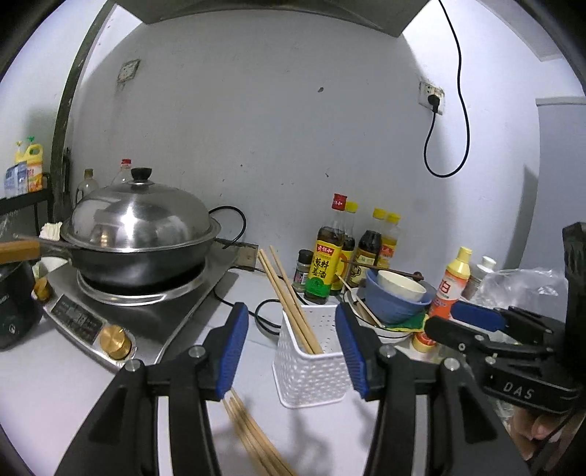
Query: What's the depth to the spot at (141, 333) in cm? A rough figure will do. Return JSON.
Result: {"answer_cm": 23}
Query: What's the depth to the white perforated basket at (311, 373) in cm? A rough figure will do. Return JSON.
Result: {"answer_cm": 23}
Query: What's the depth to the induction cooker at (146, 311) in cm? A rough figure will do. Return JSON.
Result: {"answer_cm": 27}
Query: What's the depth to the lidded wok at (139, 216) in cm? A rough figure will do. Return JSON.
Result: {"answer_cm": 27}
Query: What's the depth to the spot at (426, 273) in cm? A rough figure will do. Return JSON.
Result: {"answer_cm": 64}
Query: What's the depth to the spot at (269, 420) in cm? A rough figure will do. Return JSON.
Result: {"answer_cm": 23}
